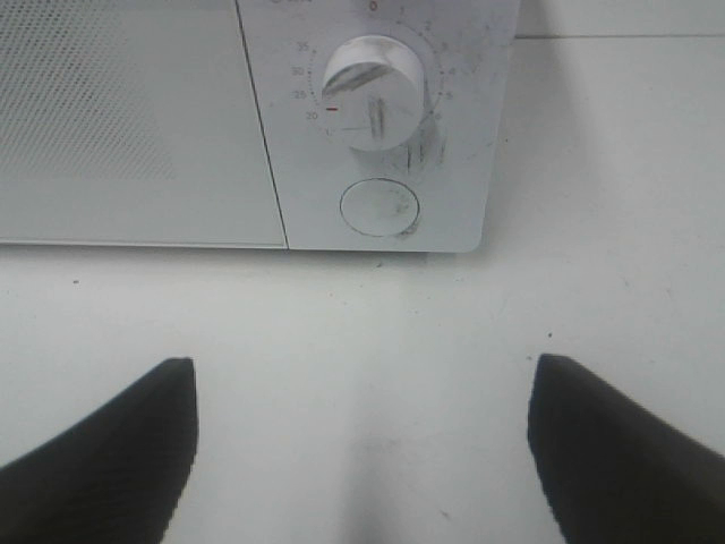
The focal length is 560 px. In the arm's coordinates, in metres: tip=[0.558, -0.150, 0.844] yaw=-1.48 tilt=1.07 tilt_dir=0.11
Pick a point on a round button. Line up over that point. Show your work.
Round button: pixel (380, 210)
Spot straight below the gripper: (368, 535)
Error right in the image ≈ 0.008 m
Error up in the image ≈ 0.124 m
Image right, in the arm's axes = (cos(yaw), sin(yaw)) = (cos(-1.48), sin(-1.48)) = (0.091, -0.996)
Image up, in the arm's axes = (-sin(yaw), cos(yaw)) = (0.996, 0.091)
Move = error right * image right + error up * image up = 0.008 * (0.091, -0.996) + 0.124 * (0.996, 0.091) = (0.124, 0.003) m
Goal = tip + move = (0.558, -0.150) + (0.124, 0.003) = (0.682, -0.147) m
Length of the move = sqrt(0.124^2 + 0.003^2) = 0.124 m
Already lined up (within 0.02 m)? 0.124 >= 0.02, so no
